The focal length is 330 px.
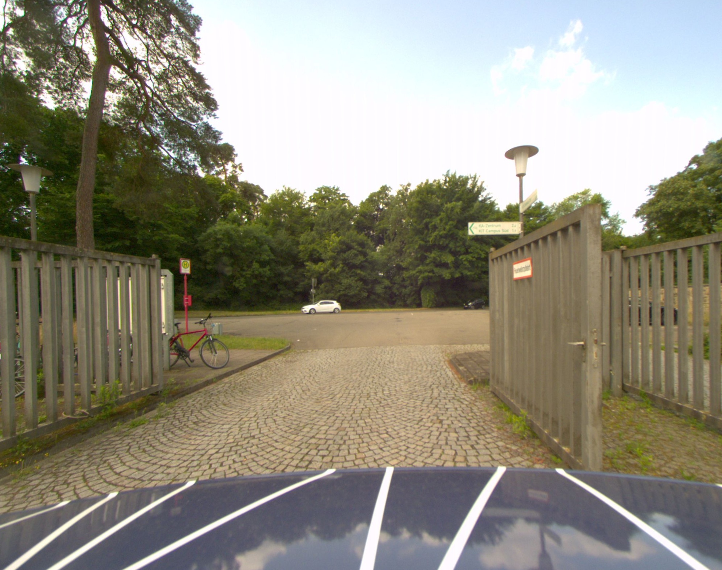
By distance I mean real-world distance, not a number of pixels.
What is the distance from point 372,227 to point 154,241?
3939 centimetres

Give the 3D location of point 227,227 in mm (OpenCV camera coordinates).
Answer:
(-14340, -6135, 37885)

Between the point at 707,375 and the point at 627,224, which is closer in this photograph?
the point at 707,375

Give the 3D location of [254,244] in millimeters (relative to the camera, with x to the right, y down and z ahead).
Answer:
(-12232, -4659, 40243)

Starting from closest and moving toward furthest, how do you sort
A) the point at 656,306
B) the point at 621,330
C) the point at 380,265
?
1. the point at 656,306
2. the point at 621,330
3. the point at 380,265

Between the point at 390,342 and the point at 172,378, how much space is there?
7260 millimetres

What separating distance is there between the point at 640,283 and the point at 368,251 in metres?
44.1

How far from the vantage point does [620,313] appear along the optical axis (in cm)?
451

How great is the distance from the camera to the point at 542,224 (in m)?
48.4

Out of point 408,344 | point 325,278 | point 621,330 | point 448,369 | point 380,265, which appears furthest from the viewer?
point 380,265

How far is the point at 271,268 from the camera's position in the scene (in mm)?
42070

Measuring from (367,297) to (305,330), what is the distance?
3288 centimetres

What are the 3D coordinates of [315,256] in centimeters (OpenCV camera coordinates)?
(-589, -385, 4562)

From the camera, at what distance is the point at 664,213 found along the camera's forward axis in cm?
3521

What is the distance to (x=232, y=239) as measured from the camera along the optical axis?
39.4m

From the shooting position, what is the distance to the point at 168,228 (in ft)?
109

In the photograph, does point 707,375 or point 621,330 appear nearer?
point 707,375

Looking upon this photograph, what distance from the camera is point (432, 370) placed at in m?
7.41

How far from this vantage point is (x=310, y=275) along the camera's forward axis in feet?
150

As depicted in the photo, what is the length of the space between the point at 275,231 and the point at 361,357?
45954 millimetres

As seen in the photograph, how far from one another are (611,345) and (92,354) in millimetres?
7119

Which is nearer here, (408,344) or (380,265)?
(408,344)

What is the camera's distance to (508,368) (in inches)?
163
